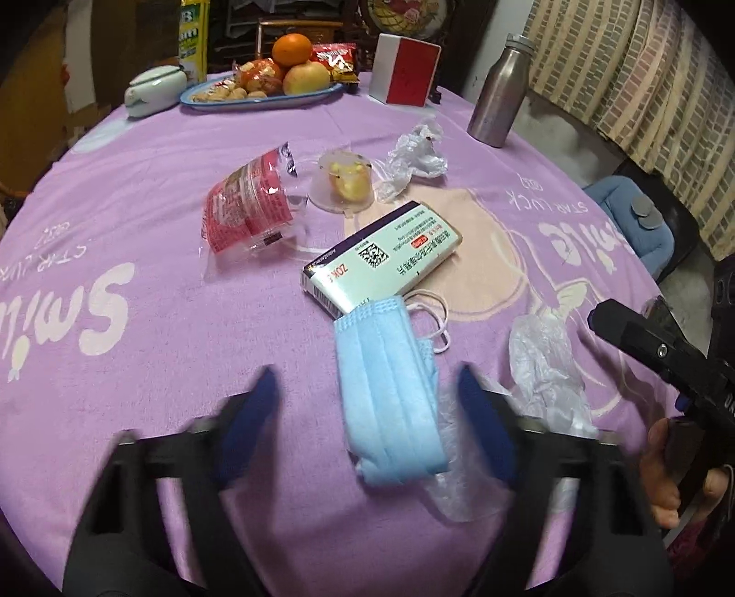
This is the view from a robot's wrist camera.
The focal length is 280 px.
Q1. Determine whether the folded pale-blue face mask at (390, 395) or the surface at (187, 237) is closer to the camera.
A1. the folded pale-blue face mask at (390, 395)

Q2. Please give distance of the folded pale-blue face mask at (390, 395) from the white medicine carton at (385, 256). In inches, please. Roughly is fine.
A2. 3 in

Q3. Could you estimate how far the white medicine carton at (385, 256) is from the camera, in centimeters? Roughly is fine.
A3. 16 cm

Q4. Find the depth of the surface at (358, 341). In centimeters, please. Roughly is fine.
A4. 11 cm

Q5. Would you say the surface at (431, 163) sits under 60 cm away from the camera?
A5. yes

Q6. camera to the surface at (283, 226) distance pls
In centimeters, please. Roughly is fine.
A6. 16 cm

